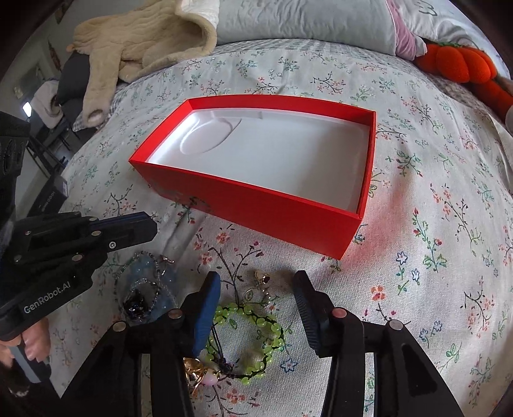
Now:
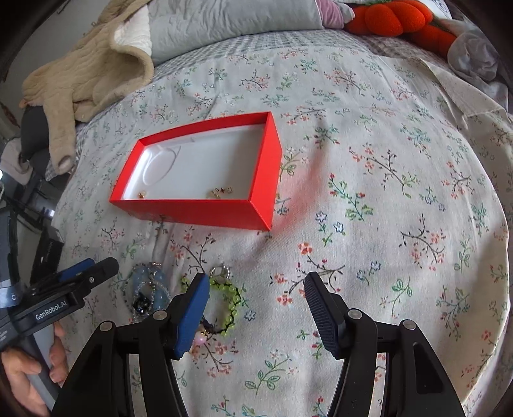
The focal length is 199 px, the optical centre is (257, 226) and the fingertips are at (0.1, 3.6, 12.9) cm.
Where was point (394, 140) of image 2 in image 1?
[467, 190]
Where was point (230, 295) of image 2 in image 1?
[268, 334]
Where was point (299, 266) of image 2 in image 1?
[366, 314]
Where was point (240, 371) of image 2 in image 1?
out of view
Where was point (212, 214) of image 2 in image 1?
[274, 216]
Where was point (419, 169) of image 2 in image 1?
[483, 227]
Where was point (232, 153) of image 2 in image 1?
[314, 147]
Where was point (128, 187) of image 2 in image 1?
[158, 151]
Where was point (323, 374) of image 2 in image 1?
out of view
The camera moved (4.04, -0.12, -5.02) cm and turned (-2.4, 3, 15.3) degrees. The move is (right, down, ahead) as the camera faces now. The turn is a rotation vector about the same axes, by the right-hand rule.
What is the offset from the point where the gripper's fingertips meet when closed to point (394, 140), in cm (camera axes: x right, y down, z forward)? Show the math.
Match in image 1: (467, 190)
Lens distortion: too large to triangulate
Depth by eye ≈ 17.6 cm
Right of the camera ≈ 16.2 cm
Down from the camera ≈ -10.1 cm
From the fingertips = (right, down, depth) - fingertips = (16.2, -10.1, 17.6) - (0.1, 3.6, 12.9) = (16.1, -13.7, 4.7) cm
Between the fingers? no
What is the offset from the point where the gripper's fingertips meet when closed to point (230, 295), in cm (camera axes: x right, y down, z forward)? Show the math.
Match in image 1: (268, 334)
Lens distortion: too large to triangulate
Depth by eye ≈ 16.2 cm
Right of the camera ≈ -2.3 cm
Down from the camera ≈ 5.9 cm
From the fingertips = (right, down, depth) - fingertips = (-2.3, 5.9, 16.2) - (0.1, 3.6, 12.9) = (-2.4, 2.3, 3.3) cm
Between the fingers? no
